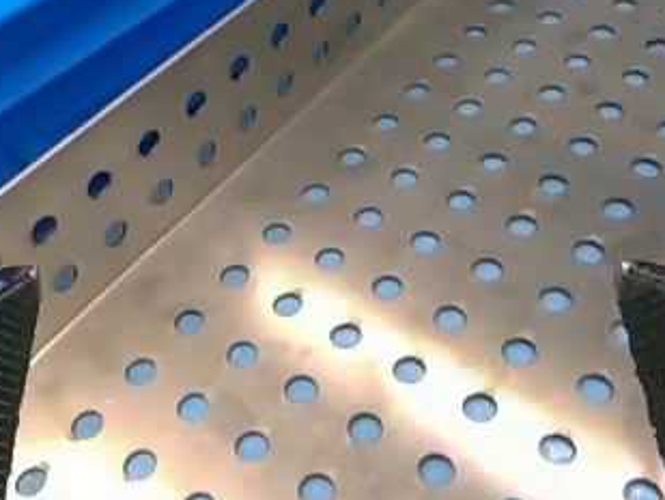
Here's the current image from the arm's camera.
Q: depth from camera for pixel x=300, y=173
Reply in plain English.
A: It's 22.7 centimeters away.
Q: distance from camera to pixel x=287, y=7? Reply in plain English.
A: 21.7 centimeters from the camera.
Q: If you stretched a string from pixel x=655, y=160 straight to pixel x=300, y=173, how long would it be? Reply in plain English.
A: It comes to 9.0 centimeters.
